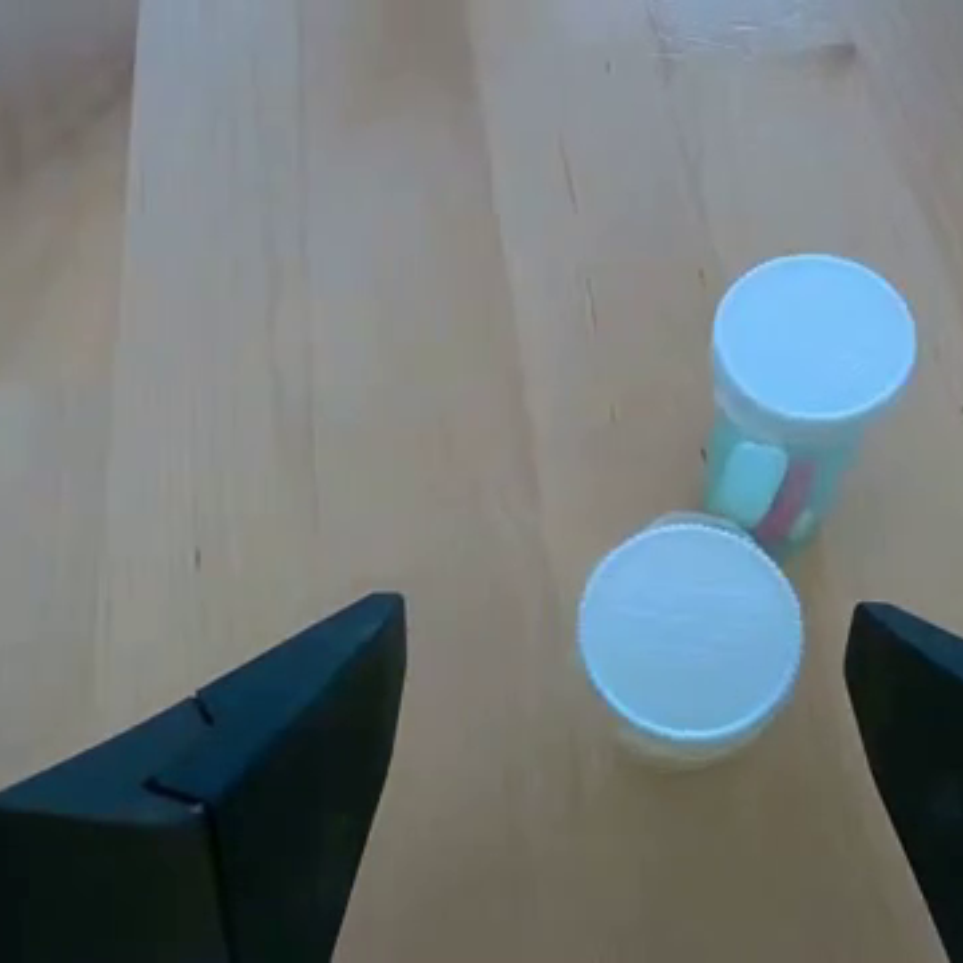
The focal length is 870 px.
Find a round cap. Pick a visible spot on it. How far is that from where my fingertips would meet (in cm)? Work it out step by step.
Where the fingertips would meet: at (631, 641), depth ≈ 11.0 cm
Round cap: at (688, 605), depth ≈ 10.5 cm
Forward = object depth − fingertip depth = 10.5 − 11.0 = -0.5 cm
Right of the fingertips ≈ 0.7 cm
Down from the fingertips ≈ -0.5 cm
Distance = √(forward² + right² + down²) = √((-0.5)² + 0.7² + (-0.5)²) = 1.0 cm
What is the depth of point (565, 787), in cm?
15.5
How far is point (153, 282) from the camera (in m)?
0.209
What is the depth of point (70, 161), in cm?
22.8
